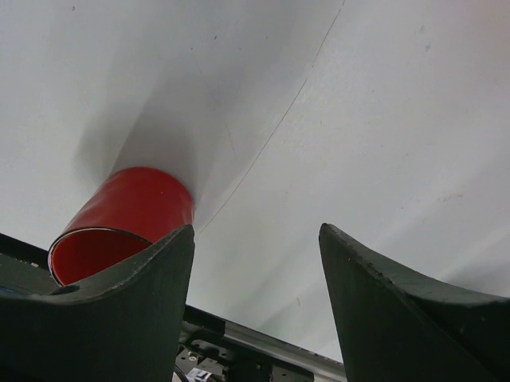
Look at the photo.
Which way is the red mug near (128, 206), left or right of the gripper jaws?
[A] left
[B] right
A

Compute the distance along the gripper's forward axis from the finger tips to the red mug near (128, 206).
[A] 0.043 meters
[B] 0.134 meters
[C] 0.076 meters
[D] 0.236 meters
A

